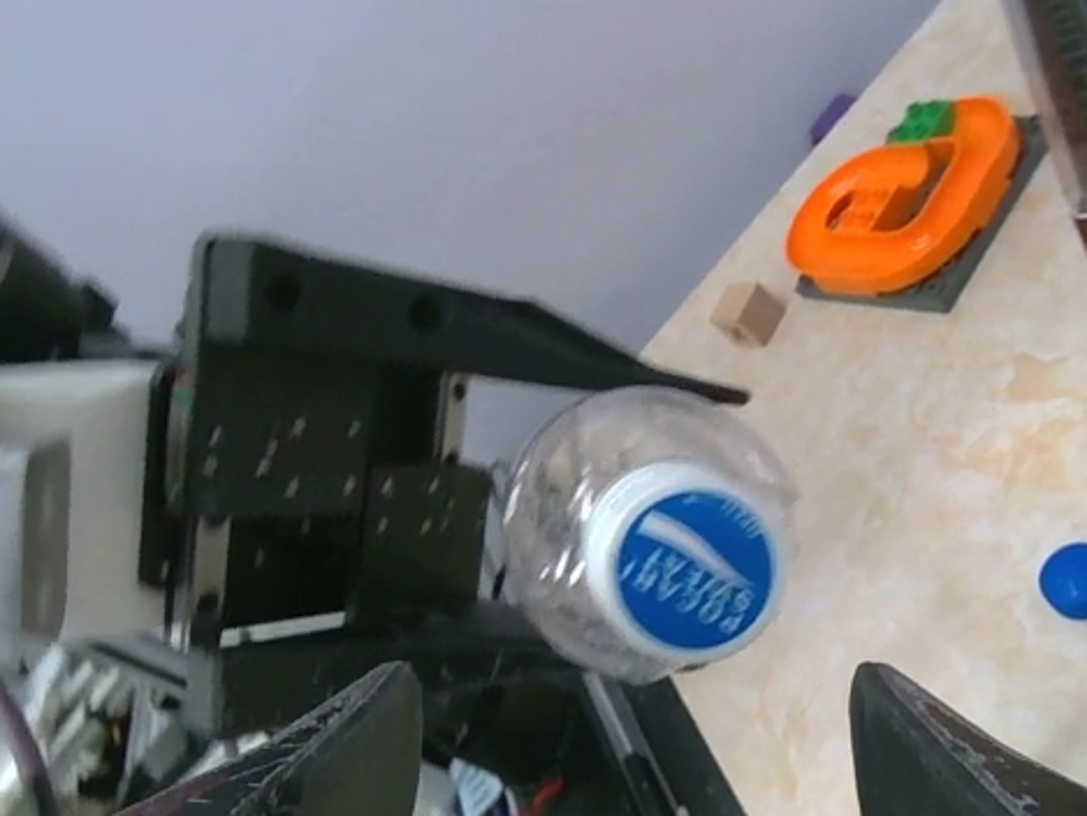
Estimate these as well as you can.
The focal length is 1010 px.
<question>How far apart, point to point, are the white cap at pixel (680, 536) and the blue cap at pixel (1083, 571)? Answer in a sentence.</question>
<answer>The vector from the white cap at pixel (680, 536) to the blue cap at pixel (1083, 571) has a length of 29.6 centimeters.</answer>
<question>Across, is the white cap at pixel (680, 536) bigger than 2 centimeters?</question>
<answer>yes</answer>
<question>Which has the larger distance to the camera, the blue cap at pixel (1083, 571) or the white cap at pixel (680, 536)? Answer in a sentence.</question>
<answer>Between the blue cap at pixel (1083, 571) and the white cap at pixel (680, 536), the more distant from the lens is the blue cap.</answer>
